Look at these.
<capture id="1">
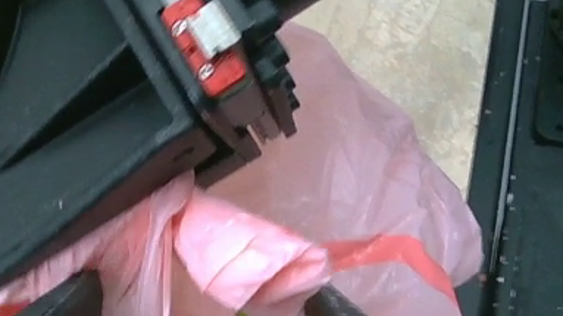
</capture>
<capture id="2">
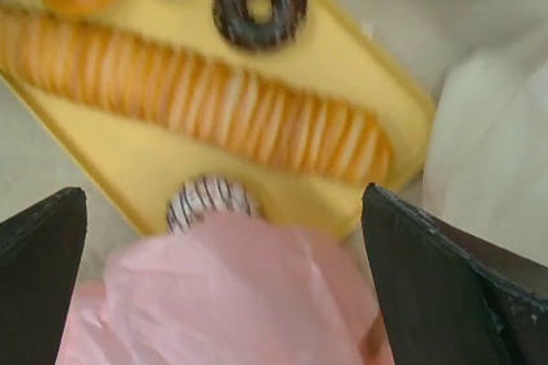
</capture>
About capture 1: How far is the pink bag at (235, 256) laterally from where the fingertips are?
Right: 0.9 cm.
